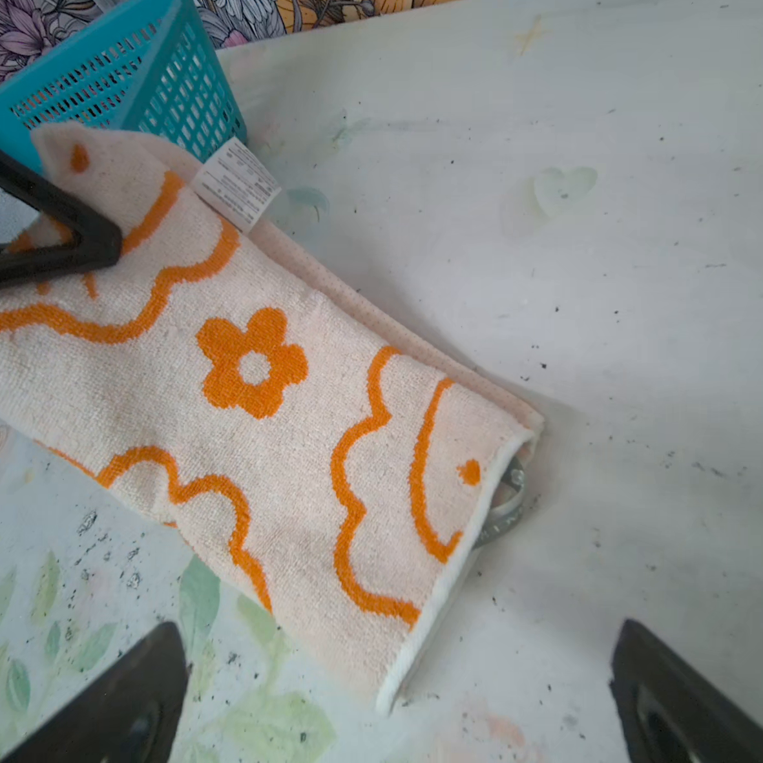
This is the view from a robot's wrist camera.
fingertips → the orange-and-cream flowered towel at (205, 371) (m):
0.150
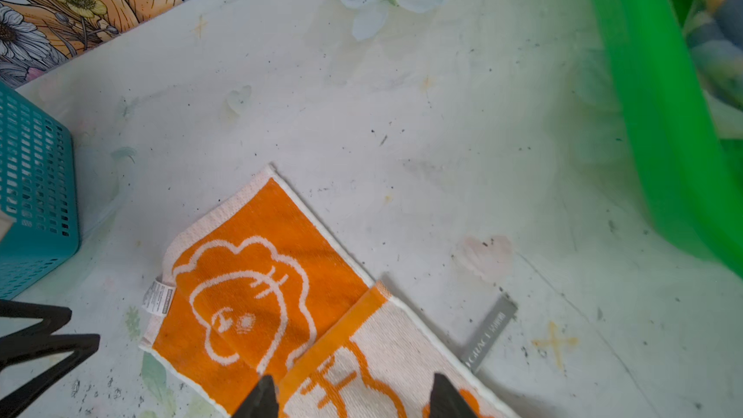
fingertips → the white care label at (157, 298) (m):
0.302
